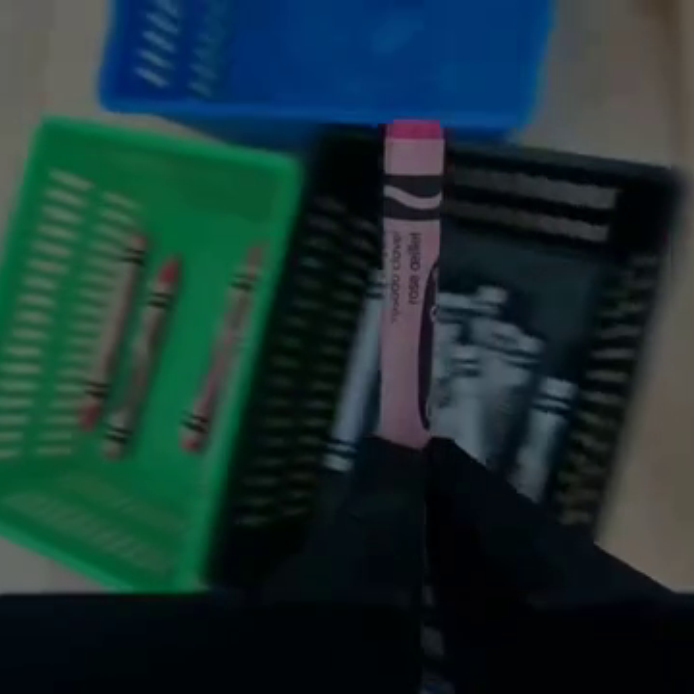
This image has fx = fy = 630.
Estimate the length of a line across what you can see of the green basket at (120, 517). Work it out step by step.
Actual size ~ 14.9 cm
Opposite edges: (65, 562), (186, 142)
Apparent size = sqrt((186 - 65)**2 + (562 - 142)**2) = 437 px
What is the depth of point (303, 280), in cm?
20.8
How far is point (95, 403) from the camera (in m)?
0.273
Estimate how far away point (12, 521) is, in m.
0.227
